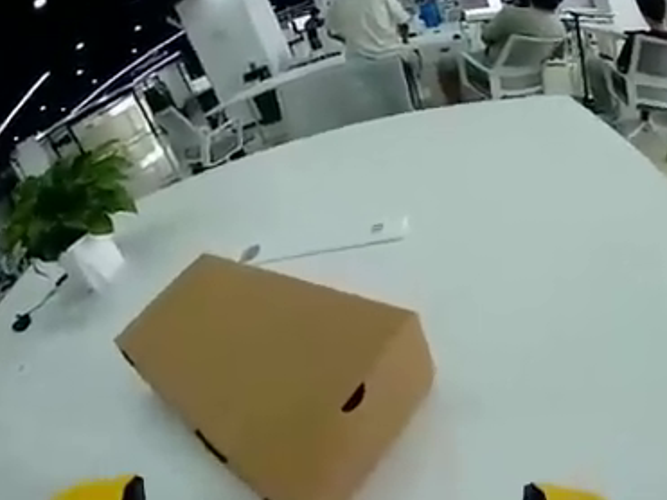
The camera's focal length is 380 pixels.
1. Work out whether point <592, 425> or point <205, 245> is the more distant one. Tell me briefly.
point <205, 245>
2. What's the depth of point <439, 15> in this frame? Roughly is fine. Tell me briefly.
Roughly 394 centimeters.
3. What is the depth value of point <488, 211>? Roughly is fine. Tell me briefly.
Around 49 centimeters.
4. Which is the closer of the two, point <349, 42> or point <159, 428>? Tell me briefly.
Point <159, 428>, by the look of it.
